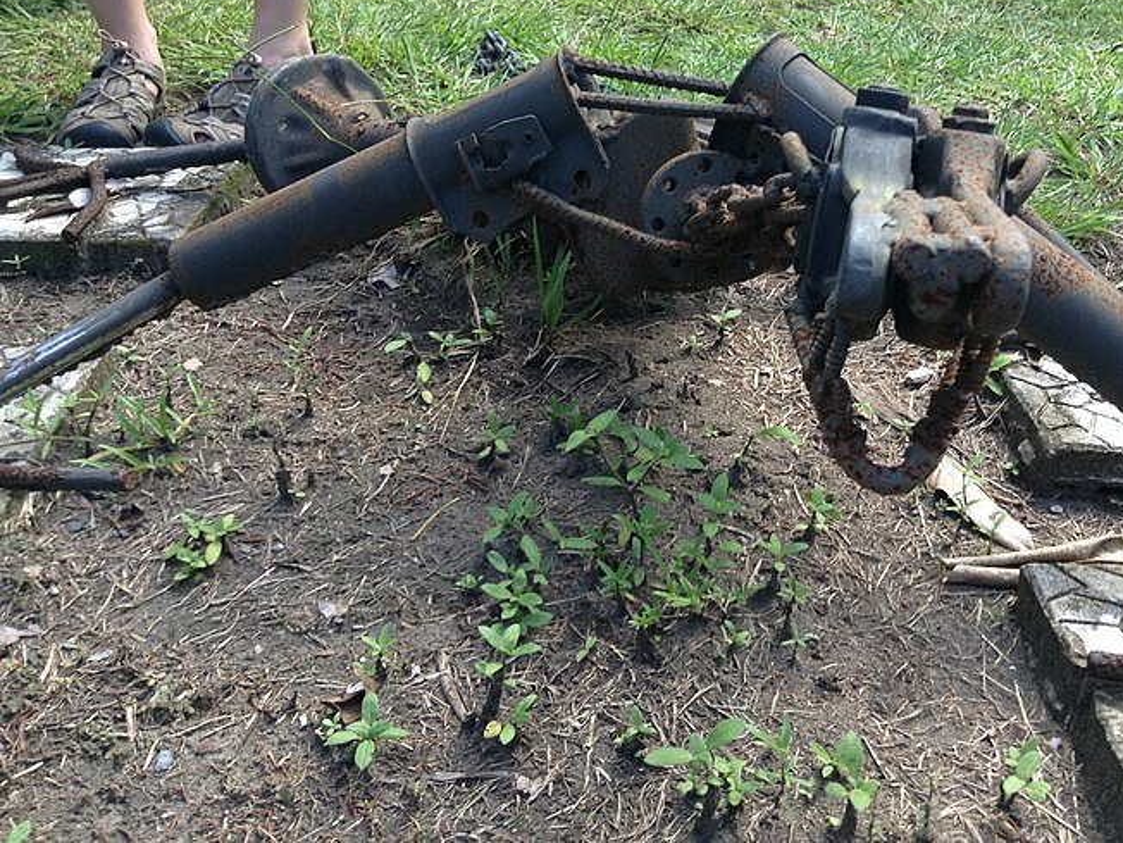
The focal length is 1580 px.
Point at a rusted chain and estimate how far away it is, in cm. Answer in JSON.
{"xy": [843, 414], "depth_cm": 104.8}
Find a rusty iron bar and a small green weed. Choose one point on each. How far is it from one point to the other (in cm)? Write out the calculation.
Rusty iron bar: pixel (674, 107), depth ≈ 125.5 cm
Small green weed: pixel (712, 769), depth ≈ 116.3 cm
Offset in the image plane ≈ 49.9 cm
Depth offset = 125.5 - 116.3 = 9.2 cm
Total distance = √(offset in the image plane² + depth offset²) = √(49.9² + 9.2²) = 50.7 cm
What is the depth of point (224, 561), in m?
1.323
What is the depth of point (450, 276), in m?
1.625
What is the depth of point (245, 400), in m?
1.494
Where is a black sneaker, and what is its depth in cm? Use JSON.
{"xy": [212, 111], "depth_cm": 191.2}
